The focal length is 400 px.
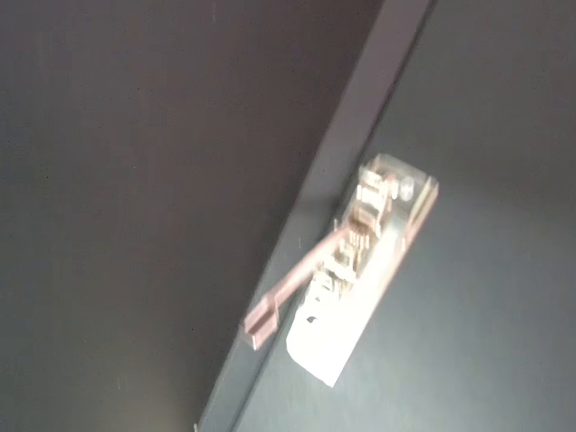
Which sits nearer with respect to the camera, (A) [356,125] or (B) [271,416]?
(A) [356,125]

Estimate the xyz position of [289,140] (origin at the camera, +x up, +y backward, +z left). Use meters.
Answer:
(0.028, -0.162, 0.000)

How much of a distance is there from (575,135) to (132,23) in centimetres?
15.3

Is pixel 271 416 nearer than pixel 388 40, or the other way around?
pixel 388 40

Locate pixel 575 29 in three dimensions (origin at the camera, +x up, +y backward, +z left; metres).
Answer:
(0.061, -0.153, -0.100)

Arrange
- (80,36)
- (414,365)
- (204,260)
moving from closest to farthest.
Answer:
1. (80,36)
2. (204,260)
3. (414,365)

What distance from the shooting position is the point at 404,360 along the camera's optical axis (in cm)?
18.2

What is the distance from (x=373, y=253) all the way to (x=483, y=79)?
7.7 centimetres

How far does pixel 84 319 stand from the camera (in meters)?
0.129

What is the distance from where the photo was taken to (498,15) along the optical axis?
162 millimetres

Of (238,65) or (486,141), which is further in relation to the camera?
(486,141)

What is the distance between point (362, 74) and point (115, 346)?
0.146m

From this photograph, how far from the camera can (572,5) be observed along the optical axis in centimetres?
15.3

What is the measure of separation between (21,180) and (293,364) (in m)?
0.147

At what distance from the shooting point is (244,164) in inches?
5.94

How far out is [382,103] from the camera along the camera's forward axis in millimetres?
179

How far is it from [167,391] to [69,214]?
104 millimetres

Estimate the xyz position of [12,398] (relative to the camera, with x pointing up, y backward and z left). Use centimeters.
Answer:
(-5.6, -12.1, 9.0)

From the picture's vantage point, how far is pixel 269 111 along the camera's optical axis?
147 mm

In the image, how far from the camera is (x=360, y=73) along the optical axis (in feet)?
0.596

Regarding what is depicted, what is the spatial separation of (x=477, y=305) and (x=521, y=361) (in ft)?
0.083

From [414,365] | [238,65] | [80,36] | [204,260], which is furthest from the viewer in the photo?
[414,365]

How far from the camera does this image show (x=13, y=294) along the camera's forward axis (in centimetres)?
10.9
